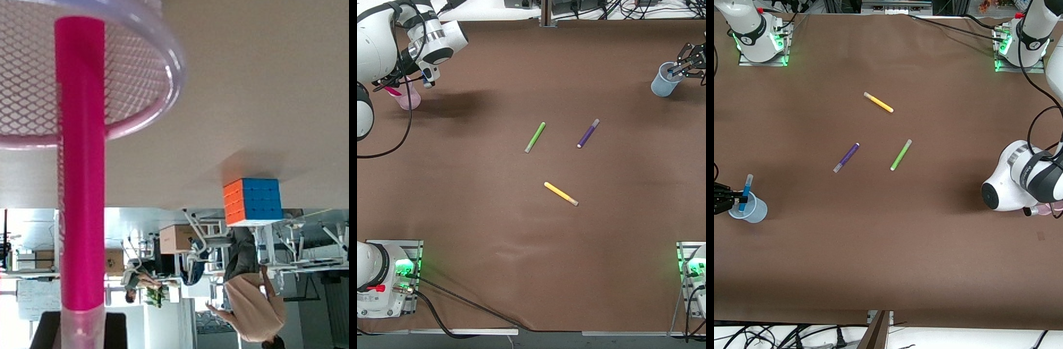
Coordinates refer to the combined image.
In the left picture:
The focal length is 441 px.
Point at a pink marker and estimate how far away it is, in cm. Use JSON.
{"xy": [80, 179], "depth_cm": 11.6}
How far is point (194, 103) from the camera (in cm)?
35.4
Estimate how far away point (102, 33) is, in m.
0.109
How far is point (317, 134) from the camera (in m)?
0.440
